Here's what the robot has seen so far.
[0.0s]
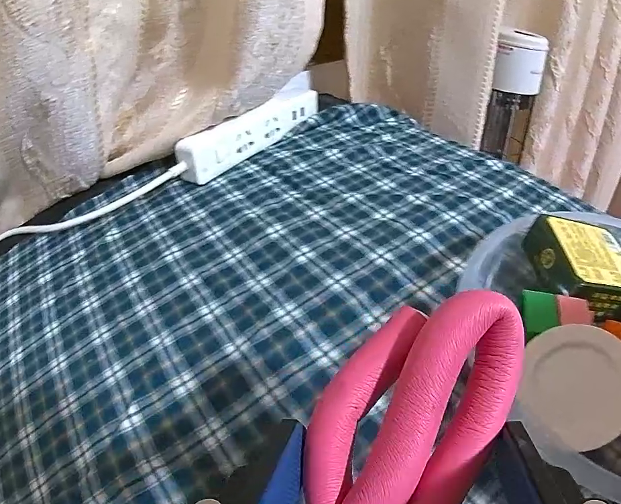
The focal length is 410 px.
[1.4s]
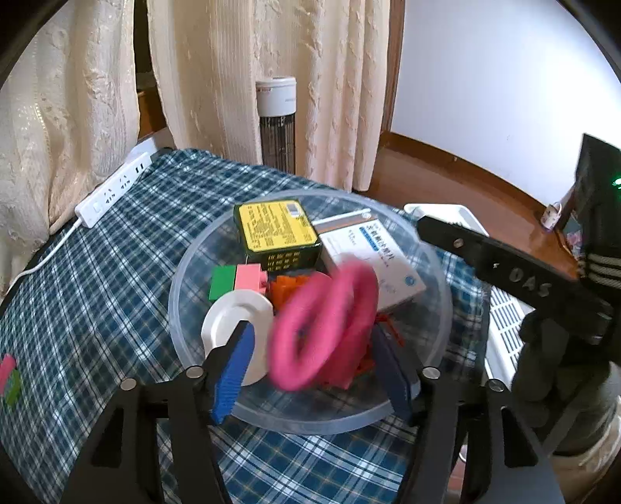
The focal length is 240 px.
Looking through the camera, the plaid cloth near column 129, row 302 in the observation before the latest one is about 277 millimetres away.
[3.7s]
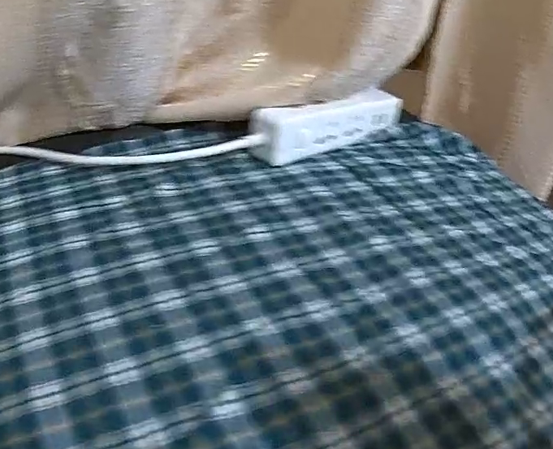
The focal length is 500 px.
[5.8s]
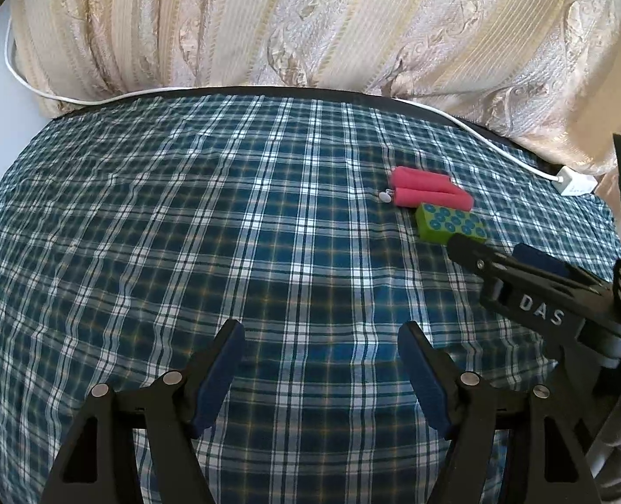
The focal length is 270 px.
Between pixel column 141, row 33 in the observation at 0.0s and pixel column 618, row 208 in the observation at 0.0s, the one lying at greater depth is pixel column 618, row 208 in the observation at 0.0s.
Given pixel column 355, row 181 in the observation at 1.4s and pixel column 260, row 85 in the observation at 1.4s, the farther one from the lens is pixel column 355, row 181 in the observation at 1.4s.
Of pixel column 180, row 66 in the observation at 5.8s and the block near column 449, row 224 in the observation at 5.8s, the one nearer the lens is the block near column 449, row 224 in the observation at 5.8s.
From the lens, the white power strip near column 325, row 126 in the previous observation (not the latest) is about 449 millimetres away.
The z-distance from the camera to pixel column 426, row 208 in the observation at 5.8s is 195 millimetres.
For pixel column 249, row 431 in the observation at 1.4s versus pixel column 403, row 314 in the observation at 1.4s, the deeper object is pixel column 403, row 314 in the observation at 1.4s.
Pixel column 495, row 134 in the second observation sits 1482 millimetres from the camera.
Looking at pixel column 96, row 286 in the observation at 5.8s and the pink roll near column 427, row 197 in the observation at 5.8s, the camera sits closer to pixel column 96, row 286 in the observation at 5.8s.
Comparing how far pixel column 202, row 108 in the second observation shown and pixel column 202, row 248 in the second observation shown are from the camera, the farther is pixel column 202, row 108 in the second observation shown.
